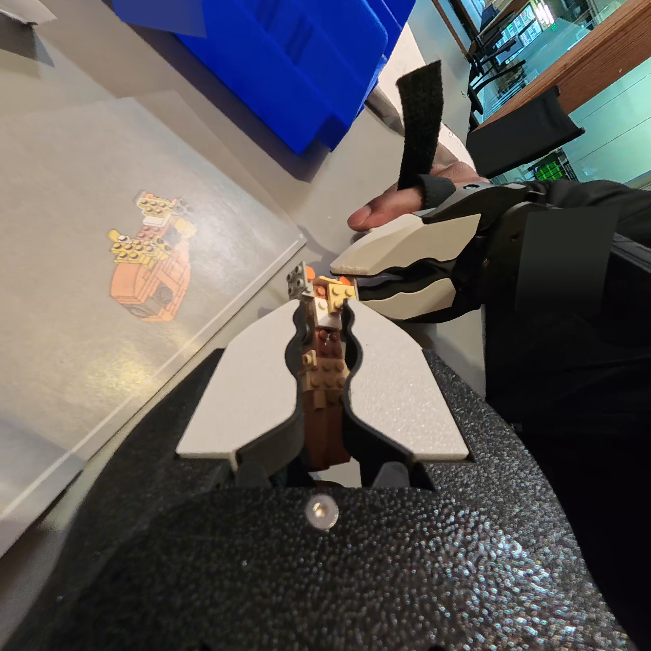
<question>Estimate the true distance between the surface at (313,468) and the surface at (26,469). (Unit: cm)</question>
<answer>9.1 centimeters</answer>
<question>Is the surface at (630,628) more remote from the camera than the surface at (313,468)?</question>
<answer>yes</answer>
<question>Nearer to camera: the surface at (271,266), or the surface at (98,399)?</question>
<answer>the surface at (98,399)</answer>
<question>Say the depth of the surface at (614,20). (Unit: cm)</question>
<answer>99.1 centimeters</answer>
<question>Which is at less depth: the surface at (26,469) or the surface at (381,621)?</question>
<answer>the surface at (381,621)</answer>
<question>In the actual world, the surface at (381,621) is how far from the surface at (630,628), in cm?</question>
<answer>27.2 centimeters</answer>
